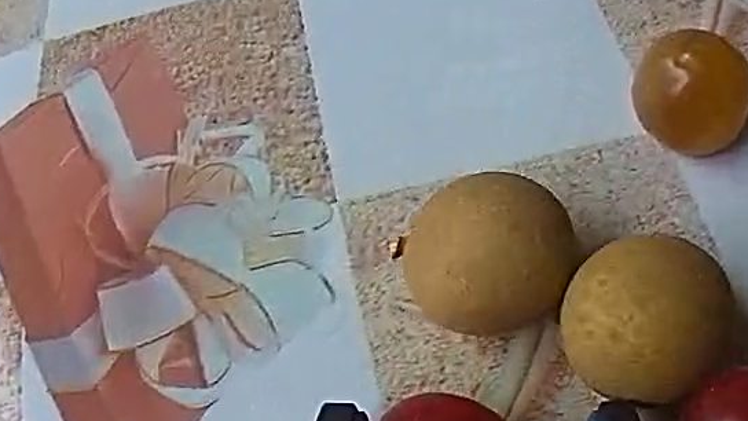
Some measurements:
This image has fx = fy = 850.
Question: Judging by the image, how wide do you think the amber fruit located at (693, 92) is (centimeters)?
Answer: Approximately 2.4 cm.

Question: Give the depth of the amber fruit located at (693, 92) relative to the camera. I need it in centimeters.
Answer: Close to 14.7 cm.

